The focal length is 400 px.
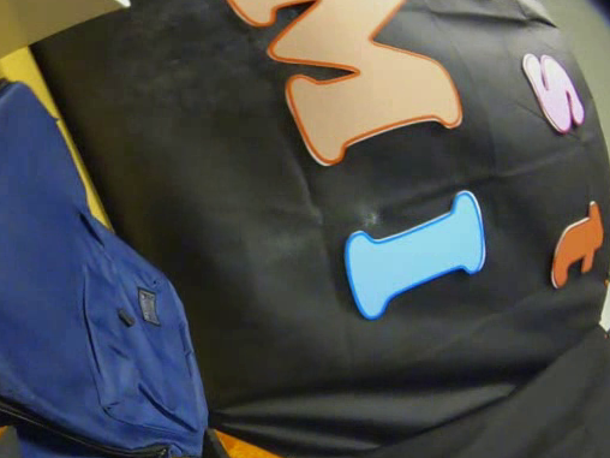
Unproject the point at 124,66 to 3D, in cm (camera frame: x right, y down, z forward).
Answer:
(-25.5, -30.5, 52.2)

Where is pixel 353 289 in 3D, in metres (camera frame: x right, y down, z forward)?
(0.090, 0.113, 0.674)

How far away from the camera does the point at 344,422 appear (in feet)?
2.524

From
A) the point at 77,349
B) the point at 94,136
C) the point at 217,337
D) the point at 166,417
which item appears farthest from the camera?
the point at 217,337

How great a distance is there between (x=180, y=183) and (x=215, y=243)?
12.1 centimetres

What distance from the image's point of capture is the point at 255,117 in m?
0.576

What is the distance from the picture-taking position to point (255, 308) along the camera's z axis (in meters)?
0.643

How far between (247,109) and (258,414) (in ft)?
2.125

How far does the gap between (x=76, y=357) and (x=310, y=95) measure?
0.530 meters

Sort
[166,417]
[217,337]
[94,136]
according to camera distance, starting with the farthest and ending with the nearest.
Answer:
[217,337]
[94,136]
[166,417]

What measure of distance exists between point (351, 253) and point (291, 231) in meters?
0.113

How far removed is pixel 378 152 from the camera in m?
0.626

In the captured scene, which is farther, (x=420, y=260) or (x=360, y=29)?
(x=420, y=260)

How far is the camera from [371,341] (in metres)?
0.716

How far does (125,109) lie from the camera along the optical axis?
53.4cm

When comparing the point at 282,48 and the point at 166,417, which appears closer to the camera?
the point at 166,417

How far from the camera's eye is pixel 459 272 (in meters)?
0.724

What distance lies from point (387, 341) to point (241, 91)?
56.2cm

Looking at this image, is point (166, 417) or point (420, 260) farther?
point (420, 260)

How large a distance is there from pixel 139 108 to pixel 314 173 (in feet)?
0.963

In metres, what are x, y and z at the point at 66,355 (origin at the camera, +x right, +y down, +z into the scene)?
(-0.146, 0.092, 0.196)

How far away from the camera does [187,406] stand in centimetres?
34.1

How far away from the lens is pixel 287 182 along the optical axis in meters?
0.607
